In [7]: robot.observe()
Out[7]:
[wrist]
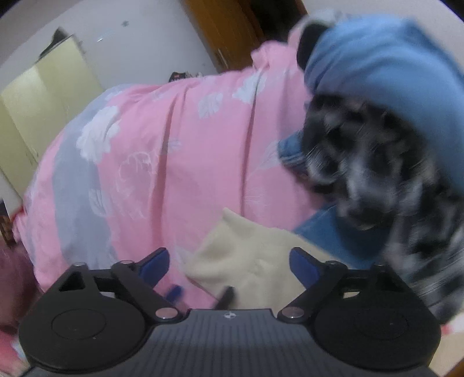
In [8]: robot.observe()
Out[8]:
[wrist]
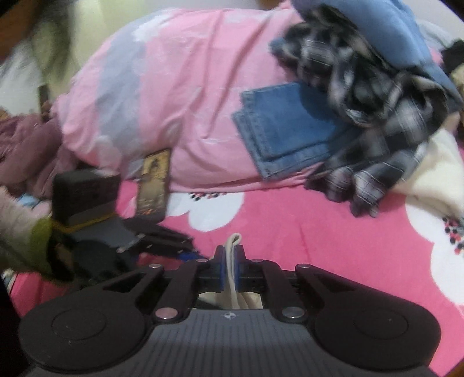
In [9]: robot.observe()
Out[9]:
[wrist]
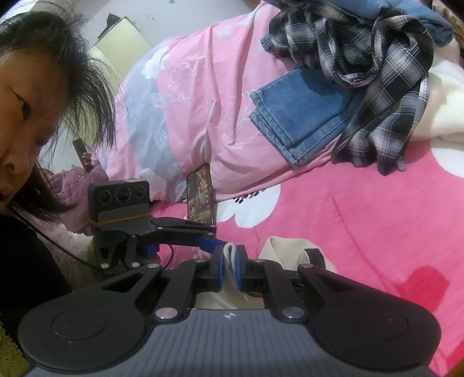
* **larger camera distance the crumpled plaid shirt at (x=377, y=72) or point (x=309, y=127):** point (x=309, y=127)
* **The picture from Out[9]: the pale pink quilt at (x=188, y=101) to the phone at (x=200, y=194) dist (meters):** 0.218
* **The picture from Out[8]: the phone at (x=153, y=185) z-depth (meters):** 0.422
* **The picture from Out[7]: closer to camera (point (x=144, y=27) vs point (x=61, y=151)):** point (x=61, y=151)
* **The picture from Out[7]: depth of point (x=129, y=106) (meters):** 0.363
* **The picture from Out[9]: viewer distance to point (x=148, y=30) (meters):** 1.564
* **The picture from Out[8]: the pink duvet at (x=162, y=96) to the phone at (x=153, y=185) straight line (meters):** 0.188
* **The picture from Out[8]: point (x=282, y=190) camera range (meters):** 0.337
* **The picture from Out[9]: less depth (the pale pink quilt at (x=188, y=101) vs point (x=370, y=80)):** point (x=370, y=80)
